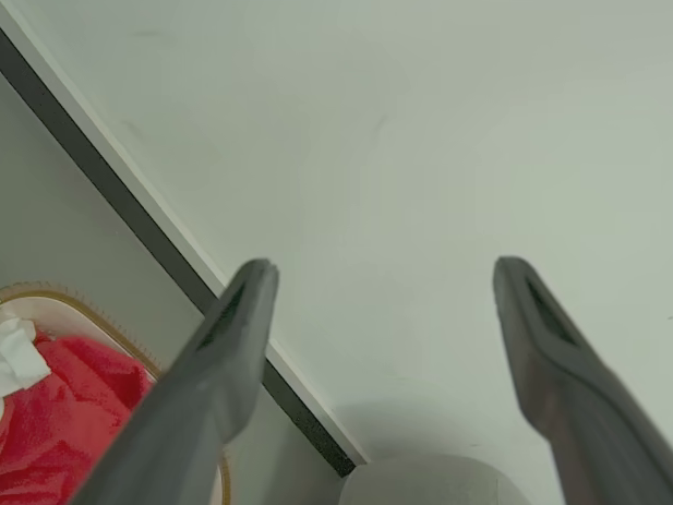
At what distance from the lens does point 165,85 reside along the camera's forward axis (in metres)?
0.618

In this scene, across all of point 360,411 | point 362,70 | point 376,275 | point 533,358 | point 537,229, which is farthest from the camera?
point 360,411

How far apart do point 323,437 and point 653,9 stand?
2.537 feet

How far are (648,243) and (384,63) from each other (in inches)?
15.27

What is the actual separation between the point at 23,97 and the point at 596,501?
746 millimetres

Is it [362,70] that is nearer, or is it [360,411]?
[362,70]

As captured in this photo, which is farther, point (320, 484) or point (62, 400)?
point (320, 484)

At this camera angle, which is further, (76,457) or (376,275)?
(376,275)

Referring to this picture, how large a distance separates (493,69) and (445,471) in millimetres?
512

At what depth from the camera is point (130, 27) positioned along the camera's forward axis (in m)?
0.586

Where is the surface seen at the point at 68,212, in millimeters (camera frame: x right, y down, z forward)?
(-322, -50, 660)

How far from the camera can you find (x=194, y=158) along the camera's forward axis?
665mm

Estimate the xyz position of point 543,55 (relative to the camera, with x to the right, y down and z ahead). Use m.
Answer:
(0.215, -0.205, 0.526)

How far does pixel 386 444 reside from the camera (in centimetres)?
90.8

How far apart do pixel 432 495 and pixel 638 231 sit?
42.0 centimetres

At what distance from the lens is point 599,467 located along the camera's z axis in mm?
64

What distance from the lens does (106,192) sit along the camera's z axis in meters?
0.709

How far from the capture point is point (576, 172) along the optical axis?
59.0cm

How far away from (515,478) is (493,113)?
0.653 meters

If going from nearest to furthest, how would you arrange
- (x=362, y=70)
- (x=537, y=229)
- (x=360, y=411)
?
(x=362, y=70), (x=537, y=229), (x=360, y=411)

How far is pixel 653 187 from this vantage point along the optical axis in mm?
583

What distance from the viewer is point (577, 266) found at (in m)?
0.657

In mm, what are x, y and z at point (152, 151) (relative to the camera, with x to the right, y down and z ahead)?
(-227, -127, 670)
